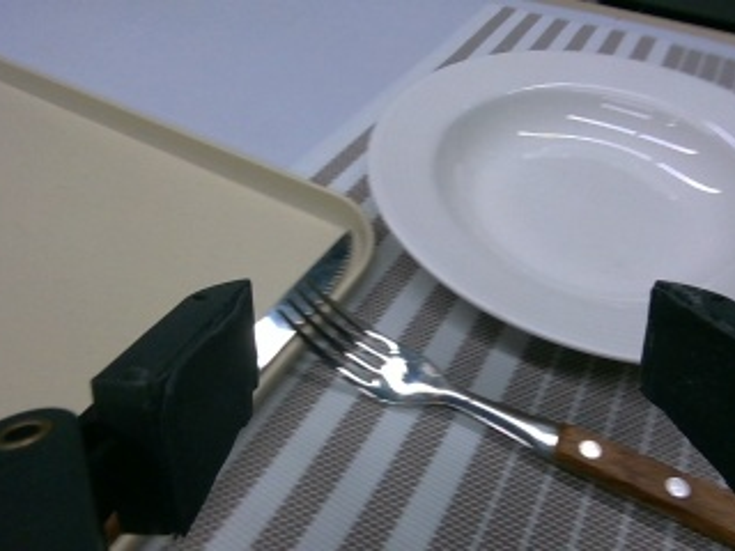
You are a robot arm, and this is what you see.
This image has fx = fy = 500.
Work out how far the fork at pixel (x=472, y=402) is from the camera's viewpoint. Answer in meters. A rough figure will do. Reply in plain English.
The camera is separated from the fork at pixel (x=472, y=402) by 0.17 m.

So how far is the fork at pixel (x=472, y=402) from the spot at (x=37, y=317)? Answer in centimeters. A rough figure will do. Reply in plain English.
The spot at (x=37, y=317) lies at a distance from the fork at pixel (x=472, y=402) of about 17 cm.

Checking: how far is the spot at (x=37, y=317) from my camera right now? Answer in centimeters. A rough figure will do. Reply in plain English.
In camera coordinates, the spot at (x=37, y=317) has a depth of 21 cm.

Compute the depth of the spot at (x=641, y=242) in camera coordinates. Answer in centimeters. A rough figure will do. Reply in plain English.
From the lens, the spot at (x=641, y=242) is about 22 cm away.

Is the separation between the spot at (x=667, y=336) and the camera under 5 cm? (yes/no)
No.

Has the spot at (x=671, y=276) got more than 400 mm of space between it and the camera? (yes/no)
No.

